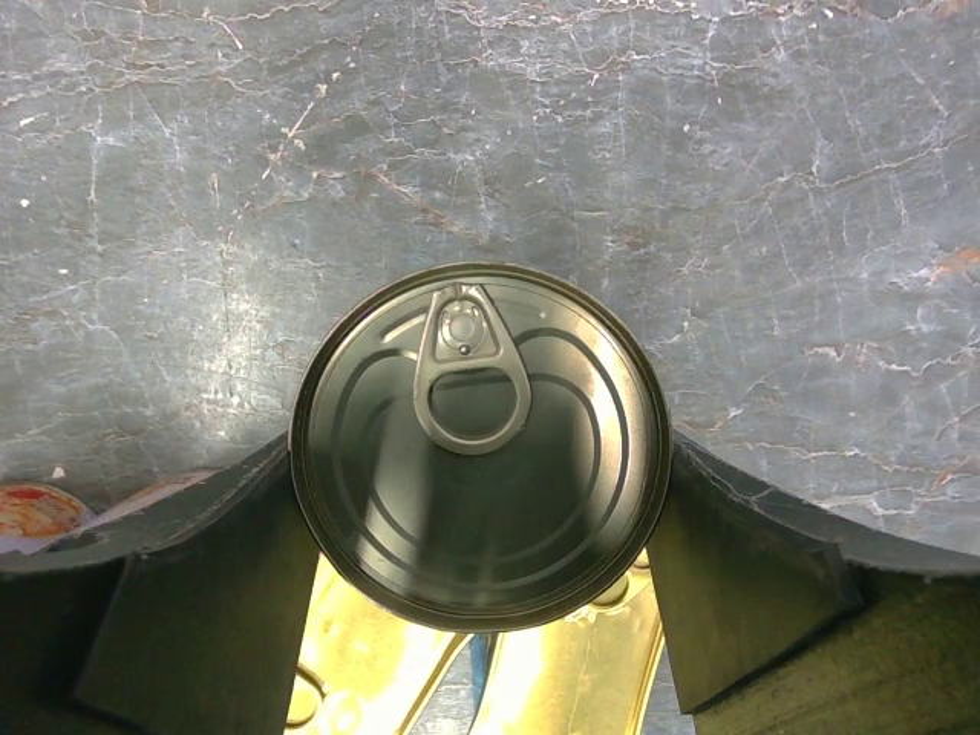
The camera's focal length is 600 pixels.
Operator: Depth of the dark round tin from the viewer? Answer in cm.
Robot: 11
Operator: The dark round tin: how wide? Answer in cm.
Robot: 7
